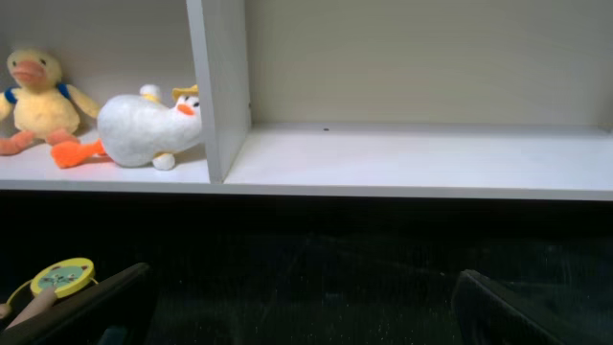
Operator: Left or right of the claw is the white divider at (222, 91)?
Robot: Left.
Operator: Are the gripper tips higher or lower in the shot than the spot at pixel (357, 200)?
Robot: Lower.
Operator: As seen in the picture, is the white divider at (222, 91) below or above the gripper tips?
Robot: Above.
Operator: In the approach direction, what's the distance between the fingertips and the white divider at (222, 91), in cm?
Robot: About 24.4 cm.
